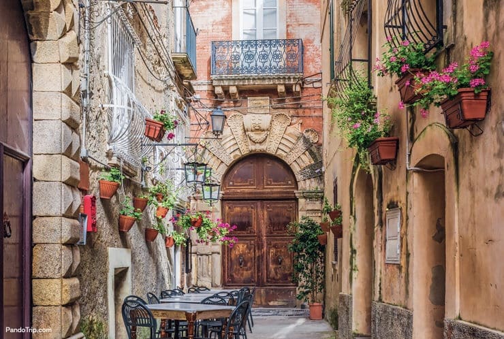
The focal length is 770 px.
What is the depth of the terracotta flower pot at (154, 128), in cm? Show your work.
Edge pixels: (153, 119), (153, 141)
Real size ≈ 28.3 cm
Apparent size = 141 - 119 = 22 px
Distance = focal length * real size / apparent size = 770 * 28.3 / 22 = 990.5 cm
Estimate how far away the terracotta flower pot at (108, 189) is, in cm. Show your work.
Edge pixels: (98, 185), (119, 185)
Real size ≈ 22.8 cm
Apparent size = 119 - 98 = 21 px
Distance = focal length * real size / apparent size = 770 * 22.8 / 21 = 836.0 cm
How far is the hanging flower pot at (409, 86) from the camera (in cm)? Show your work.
Edge pixels: (411, 69), (411, 103)
Real size ≈ 28.6 cm
Apparent size = 103 - 69 = 34 px
Distance = focal length * real size / apparent size = 770 * 28.6 / 34 = 647.7 cm
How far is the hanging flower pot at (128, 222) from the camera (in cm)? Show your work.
Edge pixels: (125, 214), (125, 232)
Real size ≈ 22.0 cm
Apparent size = 232 - 214 = 18 px
Distance = focal length * real size / apparent size = 770 * 22.0 / 18 = 941.1 cm
